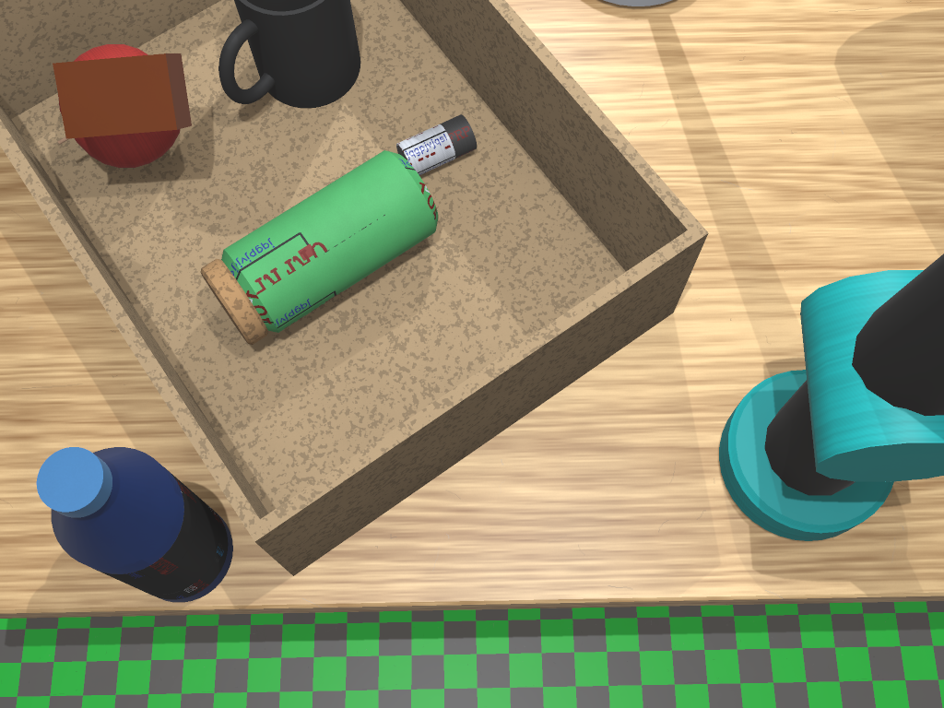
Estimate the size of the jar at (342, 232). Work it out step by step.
Real size ~ 14.8 cm
Edge pixels: (224, 308), (423, 181)
Apparent size = sqrt((423 - 224)**2 + (308 - 181)**2) = 236 px
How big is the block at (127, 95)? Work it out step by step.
Real size ~ 7.5 cm
Edge pixels: (59, 101), (185, 90)
Apparent size = sqrt((185 - 59)**2 + (101 - 90)**2) = 126 px
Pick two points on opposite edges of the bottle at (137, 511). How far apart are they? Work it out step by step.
Real size ~ 5.9 cm
Edge pixels: (108, 574), (160, 464)
Apparent size = sqrt((160 - 108)**2 + (574 - 464)**2) = 122 px
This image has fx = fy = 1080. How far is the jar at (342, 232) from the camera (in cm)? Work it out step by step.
Depth = focal length * real size / apparent size = 1080 * 14.8 / 236 = 67.7 cm
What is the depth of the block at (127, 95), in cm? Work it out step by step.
Depth = focal length * real size / apparent size = 1080 * 7.5 / 126 = 64.3 cm
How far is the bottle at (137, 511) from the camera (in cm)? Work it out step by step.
Depth = focal length * real size / apparent size = 1080 * 5.9 / 122 = 52.2 cm
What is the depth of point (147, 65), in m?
0.651
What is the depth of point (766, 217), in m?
0.747
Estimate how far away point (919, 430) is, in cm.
48.6
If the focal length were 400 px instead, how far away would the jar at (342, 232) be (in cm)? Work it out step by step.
Depth = focal length * real size / apparent size = 400 * 14.8 / 236 = 25.1 cm
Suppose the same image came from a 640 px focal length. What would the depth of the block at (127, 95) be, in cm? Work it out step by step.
Depth = focal length * real size / apparent size = 640 * 7.5 / 126 = 38.1 cm
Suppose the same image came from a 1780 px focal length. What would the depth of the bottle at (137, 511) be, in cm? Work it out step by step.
Depth = focal length * real size / apparent size = 1780 * 5.9 / 122 = 86.1 cm
